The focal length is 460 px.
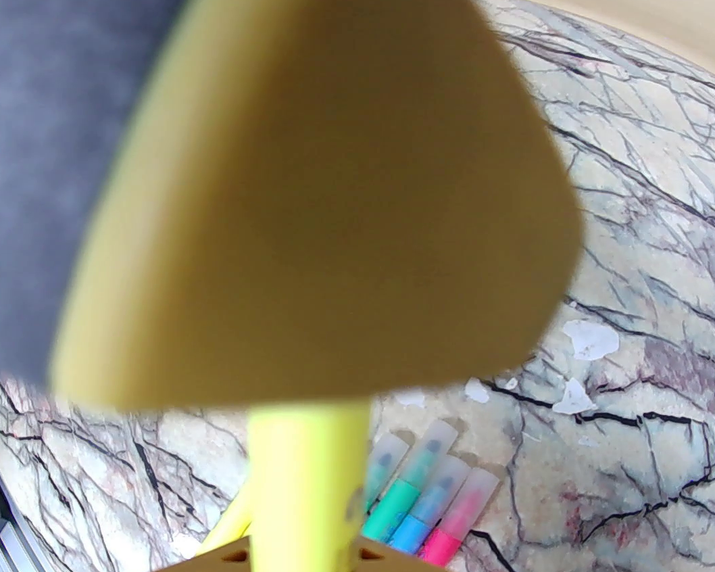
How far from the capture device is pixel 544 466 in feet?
0.667

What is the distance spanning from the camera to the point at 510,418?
220mm

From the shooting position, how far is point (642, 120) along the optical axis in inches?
11.79

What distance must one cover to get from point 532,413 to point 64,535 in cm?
30.8

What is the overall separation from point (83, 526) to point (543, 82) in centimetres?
49.3

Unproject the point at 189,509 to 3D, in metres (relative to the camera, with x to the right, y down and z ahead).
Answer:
(-0.094, 0.129, 0.225)

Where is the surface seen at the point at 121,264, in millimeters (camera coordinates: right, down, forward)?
(-11, -1, 20)

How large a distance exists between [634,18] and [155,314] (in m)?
0.568

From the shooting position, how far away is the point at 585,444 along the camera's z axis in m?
0.203

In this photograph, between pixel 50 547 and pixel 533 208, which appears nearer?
pixel 533 208

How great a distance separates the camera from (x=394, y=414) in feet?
0.768

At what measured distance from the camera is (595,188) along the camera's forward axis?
0.277 m

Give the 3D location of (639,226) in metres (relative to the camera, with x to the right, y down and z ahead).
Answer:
(0.192, -0.040, 0.256)

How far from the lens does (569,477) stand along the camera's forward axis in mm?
197

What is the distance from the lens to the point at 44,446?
26.2 cm

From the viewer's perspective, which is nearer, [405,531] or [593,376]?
[405,531]

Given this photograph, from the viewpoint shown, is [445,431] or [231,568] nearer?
[231,568]

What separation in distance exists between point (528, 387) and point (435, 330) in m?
0.220

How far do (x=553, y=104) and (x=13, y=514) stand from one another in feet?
1.783

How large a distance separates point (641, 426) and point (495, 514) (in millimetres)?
94

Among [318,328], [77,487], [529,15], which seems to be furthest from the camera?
[529,15]

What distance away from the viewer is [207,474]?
0.771 ft

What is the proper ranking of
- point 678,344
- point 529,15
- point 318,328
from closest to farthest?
1. point 318,328
2. point 678,344
3. point 529,15
